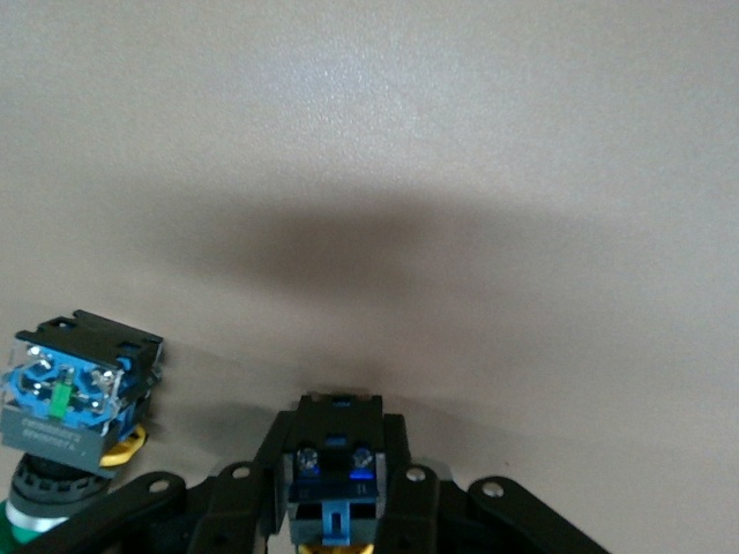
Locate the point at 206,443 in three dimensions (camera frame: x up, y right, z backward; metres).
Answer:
(-0.063, -0.064, -0.170)

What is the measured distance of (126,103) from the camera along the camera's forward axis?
0.462 feet

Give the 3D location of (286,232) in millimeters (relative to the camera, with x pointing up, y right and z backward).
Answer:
(15, -29, -150)

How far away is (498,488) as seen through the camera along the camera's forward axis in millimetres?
108

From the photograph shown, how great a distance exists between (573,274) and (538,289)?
1.2 cm

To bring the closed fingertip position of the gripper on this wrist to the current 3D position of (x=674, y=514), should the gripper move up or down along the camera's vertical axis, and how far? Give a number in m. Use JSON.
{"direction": "down", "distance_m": 0.031}

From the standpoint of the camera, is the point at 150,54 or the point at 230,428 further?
the point at 230,428

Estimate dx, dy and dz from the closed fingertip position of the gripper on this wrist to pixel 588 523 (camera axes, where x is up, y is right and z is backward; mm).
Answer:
(-36, 95, -9)

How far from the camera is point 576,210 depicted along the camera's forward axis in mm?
144

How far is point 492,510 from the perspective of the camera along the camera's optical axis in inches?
3.99

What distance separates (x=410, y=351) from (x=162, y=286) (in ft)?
0.295

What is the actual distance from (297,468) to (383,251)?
73 mm

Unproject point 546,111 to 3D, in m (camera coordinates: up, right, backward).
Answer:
(0.052, 0.054, -0.138)

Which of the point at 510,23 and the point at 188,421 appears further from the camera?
the point at 188,421

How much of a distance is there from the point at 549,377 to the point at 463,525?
7.2cm

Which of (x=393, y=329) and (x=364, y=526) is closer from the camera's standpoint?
(x=364, y=526)

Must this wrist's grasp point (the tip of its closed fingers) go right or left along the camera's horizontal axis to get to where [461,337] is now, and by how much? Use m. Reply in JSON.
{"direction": "right", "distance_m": 0.042}

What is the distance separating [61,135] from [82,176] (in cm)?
1.4

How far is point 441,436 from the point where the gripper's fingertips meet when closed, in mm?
37

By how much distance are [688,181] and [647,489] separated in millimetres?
115

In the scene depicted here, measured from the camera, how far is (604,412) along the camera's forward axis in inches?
6.36

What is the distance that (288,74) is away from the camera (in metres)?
0.137

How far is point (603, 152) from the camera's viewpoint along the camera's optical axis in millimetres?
140

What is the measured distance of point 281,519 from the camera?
0.428 ft

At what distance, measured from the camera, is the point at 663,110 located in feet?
0.447
